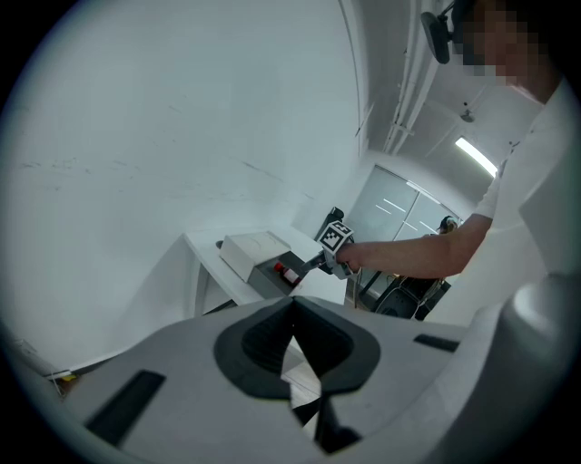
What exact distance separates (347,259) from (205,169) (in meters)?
0.505

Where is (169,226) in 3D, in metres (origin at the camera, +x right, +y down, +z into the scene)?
(-0.391, -0.019, 0.353)

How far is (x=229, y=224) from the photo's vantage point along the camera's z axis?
0.589 meters

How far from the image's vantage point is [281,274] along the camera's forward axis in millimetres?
465

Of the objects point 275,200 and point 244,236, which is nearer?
point 244,236

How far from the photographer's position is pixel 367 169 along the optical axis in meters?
2.308

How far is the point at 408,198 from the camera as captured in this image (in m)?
2.078

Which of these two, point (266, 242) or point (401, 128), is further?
point (401, 128)

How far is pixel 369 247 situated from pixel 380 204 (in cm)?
256.8

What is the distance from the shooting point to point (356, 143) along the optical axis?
1469 mm

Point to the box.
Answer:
(264,271)

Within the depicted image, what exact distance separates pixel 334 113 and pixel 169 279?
1326 mm

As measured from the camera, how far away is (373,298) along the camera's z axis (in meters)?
2.277

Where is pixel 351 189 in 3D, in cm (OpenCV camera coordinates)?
(118.1, -83.0, 249.8)

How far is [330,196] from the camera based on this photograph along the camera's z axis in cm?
181.9

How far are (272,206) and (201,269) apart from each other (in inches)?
20.25

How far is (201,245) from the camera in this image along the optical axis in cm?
41.8

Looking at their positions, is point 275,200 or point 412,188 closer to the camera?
point 275,200
